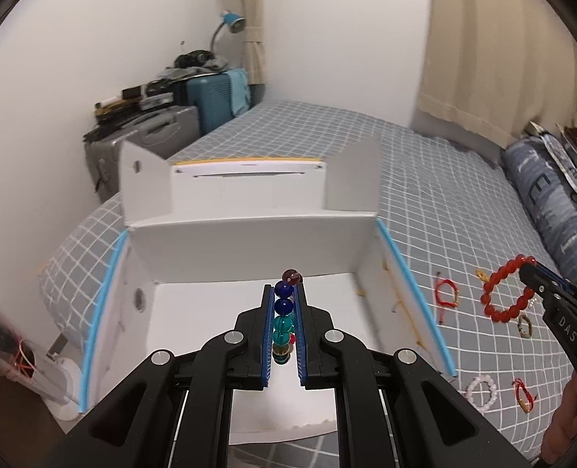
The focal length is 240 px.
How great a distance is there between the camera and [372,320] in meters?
0.313

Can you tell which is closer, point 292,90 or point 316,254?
point 316,254

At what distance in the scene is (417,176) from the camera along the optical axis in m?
0.736

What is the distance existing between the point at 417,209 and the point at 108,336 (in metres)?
0.692

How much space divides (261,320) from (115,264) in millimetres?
216

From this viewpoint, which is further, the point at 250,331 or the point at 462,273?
the point at 462,273

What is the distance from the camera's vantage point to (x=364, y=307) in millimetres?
331

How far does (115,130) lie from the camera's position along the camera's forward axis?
0.587m

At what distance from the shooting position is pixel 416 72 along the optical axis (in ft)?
2.738

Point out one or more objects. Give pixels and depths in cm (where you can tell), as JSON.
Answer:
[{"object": "open white box", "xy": [246, 246], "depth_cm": 30.2}, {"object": "multicoloured bead bracelet", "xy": [284, 314]}, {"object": "white bead bracelet", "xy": [481, 393]}]

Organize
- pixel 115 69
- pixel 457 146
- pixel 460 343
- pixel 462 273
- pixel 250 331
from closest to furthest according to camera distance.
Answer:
pixel 250 331 → pixel 460 343 → pixel 462 273 → pixel 115 69 → pixel 457 146

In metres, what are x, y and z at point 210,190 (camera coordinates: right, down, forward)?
(-0.166, -0.092, 0.475)

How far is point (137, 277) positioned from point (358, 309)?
31.9 centimetres

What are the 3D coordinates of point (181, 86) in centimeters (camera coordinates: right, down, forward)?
(-45.5, -63.9, 79.2)

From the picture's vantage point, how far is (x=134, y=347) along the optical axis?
8.69 inches

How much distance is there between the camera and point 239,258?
1.032 feet

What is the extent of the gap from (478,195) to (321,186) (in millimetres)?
720

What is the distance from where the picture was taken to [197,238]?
27.9cm
